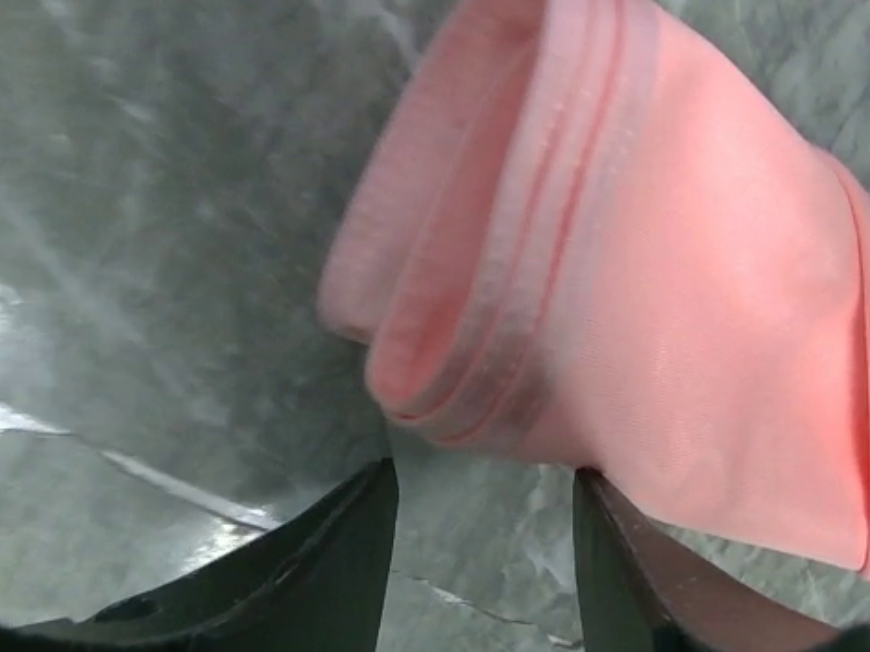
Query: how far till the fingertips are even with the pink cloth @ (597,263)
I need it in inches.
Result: 0.8 inches.
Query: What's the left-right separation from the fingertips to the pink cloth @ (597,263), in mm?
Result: Right: 21 millimetres.
